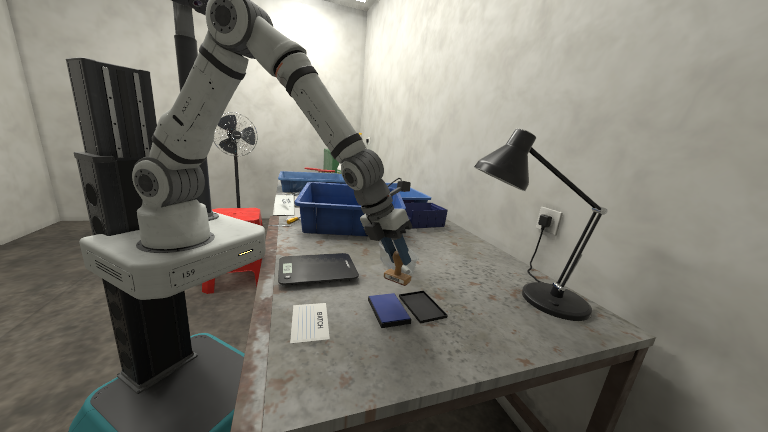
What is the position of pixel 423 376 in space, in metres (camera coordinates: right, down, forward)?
(0.071, 0.288, 0.493)

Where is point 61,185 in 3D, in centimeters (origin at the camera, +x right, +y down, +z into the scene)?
(-317.7, -30.0, 271.3)

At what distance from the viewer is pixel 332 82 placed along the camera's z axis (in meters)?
3.226

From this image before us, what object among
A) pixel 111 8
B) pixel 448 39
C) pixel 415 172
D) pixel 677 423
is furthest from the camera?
pixel 111 8

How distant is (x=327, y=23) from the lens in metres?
3.040

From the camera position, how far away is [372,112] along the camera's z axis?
2.987 m

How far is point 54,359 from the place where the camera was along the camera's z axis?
1249 millimetres

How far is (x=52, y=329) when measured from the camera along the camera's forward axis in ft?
4.647

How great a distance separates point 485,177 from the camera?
51.19 inches

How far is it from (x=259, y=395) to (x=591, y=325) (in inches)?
29.77

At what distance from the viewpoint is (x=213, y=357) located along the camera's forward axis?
1.005 meters

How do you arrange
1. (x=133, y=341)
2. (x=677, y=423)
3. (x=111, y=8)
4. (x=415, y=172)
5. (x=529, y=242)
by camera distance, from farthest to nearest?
(x=111, y=8) > (x=415, y=172) > (x=529, y=242) > (x=133, y=341) > (x=677, y=423)

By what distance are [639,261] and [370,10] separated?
339.8 centimetres

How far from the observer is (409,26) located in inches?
81.80

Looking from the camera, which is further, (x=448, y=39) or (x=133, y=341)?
(x=448, y=39)

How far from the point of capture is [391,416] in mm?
456

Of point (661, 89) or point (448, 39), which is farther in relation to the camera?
point (448, 39)

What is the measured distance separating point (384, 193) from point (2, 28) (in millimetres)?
3815

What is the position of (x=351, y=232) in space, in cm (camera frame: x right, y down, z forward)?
(-13.4, 6.8, 113.7)

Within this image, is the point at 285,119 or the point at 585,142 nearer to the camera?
the point at 585,142

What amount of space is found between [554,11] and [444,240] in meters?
0.913

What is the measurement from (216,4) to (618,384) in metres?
1.232

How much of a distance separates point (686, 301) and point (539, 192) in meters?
0.492
